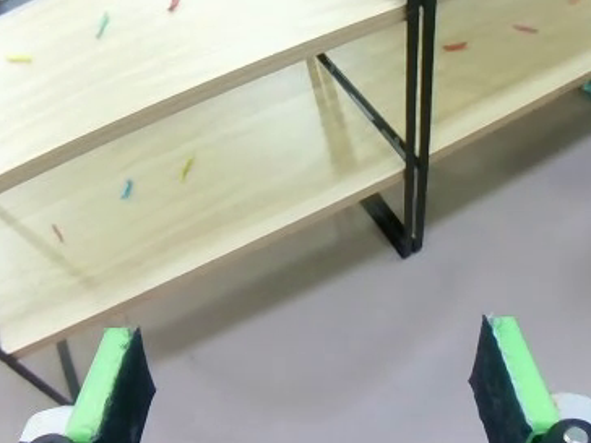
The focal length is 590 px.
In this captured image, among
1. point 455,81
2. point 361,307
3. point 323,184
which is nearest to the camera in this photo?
point 323,184

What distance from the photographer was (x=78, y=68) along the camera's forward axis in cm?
38.8

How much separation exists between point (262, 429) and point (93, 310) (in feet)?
0.684

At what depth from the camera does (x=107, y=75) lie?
1.240 ft

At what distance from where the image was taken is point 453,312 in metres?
0.608

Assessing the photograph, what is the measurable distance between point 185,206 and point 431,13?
0.278 meters

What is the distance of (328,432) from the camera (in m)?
0.555

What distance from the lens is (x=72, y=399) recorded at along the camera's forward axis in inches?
23.65

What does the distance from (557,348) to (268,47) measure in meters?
0.431

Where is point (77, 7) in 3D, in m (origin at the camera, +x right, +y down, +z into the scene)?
(-0.177, -0.171, 0.432)

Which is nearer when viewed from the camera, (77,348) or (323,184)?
(323,184)

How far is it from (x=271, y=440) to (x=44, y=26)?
0.432 meters

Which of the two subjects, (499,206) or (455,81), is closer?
(455,81)

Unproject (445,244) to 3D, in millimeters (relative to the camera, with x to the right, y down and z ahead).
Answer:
(170, 27, 653)

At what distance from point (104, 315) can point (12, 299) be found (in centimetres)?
9.5

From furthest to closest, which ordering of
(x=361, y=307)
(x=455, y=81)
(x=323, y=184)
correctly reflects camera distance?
(x=361, y=307), (x=455, y=81), (x=323, y=184)

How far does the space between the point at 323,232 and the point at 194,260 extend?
8.69 inches

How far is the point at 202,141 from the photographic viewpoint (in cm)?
57.7

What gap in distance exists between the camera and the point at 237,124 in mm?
586

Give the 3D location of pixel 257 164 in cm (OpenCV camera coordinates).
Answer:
(-3.6, -5.3, 55.2)

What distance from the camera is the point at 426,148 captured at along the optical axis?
498mm

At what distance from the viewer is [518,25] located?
24.09 inches

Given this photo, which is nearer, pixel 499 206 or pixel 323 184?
pixel 323 184
